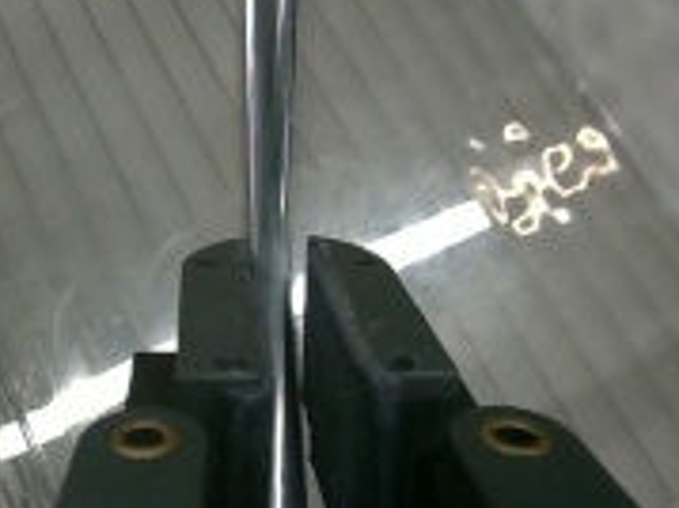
Query: Depth reading at the metal rod located at (271, 81)?
Result: 19.5 centimetres.
Query: camera to pixel (62, 13) distance pls
Result: 19.3 centimetres.
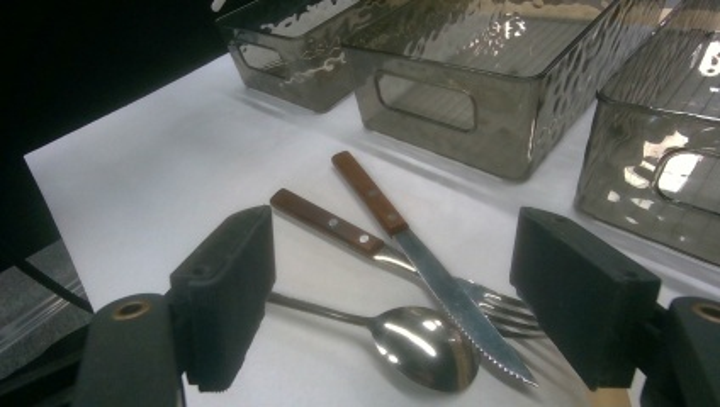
Query: Depth reading at pixel (29, 233)?
Result: 119.3 centimetres.
Query: camera to the knife located at (399, 238) distance pls
Result: 22.3 centimetres.
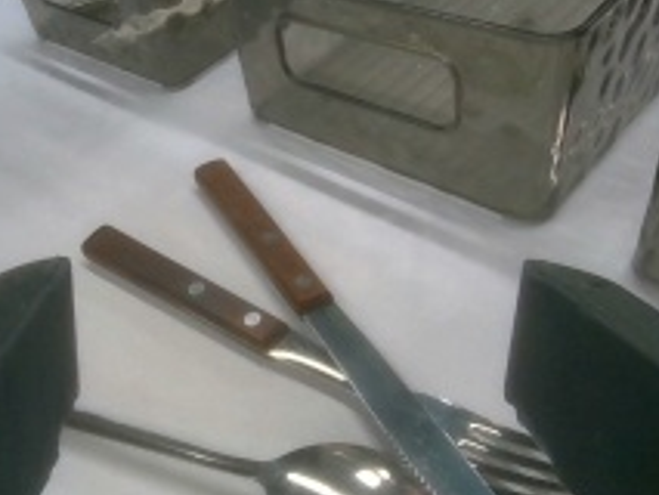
Query: Depth reading at pixel (153, 249)?
Result: 27.2 centimetres.
Query: camera to the spoon located at (335, 493) distance pls
Result: 18.3 centimetres.
